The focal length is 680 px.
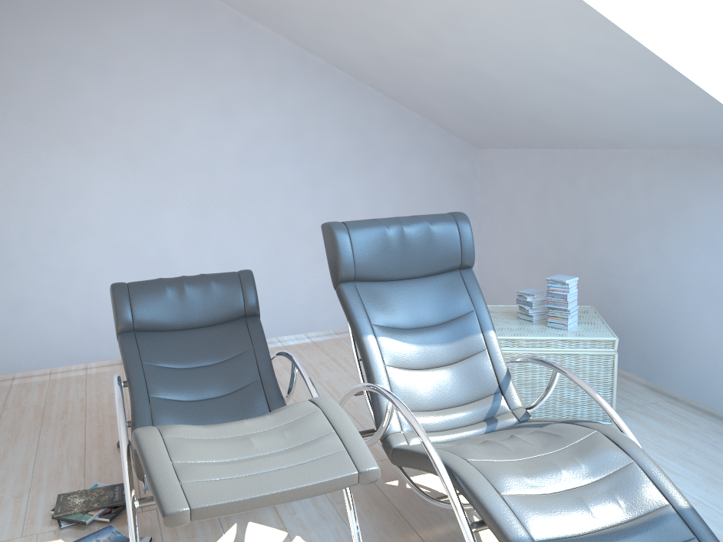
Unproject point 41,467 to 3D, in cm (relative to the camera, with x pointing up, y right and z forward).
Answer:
(-103, -167, 354)

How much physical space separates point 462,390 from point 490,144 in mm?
3126

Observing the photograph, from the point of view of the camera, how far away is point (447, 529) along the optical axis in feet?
9.44

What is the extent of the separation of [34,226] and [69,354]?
0.97 metres

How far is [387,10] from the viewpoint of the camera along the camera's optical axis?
150 inches

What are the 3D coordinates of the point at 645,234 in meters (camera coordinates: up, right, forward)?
(0.23, 1.78, 4.28)

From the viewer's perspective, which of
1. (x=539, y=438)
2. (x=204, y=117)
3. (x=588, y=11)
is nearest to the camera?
(x=539, y=438)

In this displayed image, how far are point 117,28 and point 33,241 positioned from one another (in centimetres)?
163

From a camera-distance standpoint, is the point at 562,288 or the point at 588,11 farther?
the point at 562,288

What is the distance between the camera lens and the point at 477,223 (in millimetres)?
6143

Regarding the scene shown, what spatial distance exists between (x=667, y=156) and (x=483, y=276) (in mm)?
2317

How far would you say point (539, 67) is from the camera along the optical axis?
368 centimetres

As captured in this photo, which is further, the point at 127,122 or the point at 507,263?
the point at 507,263

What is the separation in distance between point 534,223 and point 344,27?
2118 millimetres

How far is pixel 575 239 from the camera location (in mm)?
4912

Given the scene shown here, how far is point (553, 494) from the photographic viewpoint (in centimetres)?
221

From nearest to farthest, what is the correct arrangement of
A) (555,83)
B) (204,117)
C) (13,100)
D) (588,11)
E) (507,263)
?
1. (588,11)
2. (555,83)
3. (13,100)
4. (204,117)
5. (507,263)

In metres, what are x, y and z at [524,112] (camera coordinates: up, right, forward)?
(1.05, 1.08, 4.51)

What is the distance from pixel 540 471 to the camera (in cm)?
229

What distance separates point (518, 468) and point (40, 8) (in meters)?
4.32

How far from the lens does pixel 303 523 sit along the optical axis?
295 centimetres

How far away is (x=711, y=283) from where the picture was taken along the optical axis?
385 centimetres

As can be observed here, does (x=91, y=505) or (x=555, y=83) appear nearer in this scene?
(x=91, y=505)
